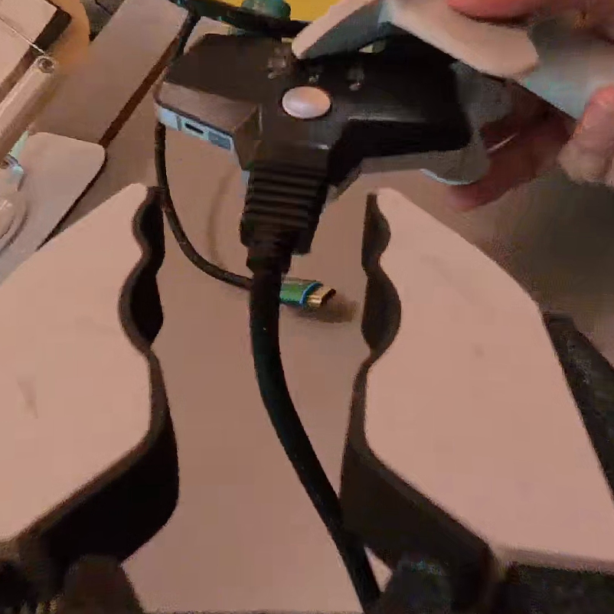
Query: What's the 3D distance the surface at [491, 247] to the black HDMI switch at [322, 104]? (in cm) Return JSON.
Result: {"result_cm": 15.4}
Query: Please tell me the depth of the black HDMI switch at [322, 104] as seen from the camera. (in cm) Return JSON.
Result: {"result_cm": 18.1}
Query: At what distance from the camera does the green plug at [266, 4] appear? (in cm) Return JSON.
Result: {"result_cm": 21.1}
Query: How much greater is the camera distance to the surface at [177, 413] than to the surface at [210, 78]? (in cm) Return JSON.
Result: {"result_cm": 15.6}
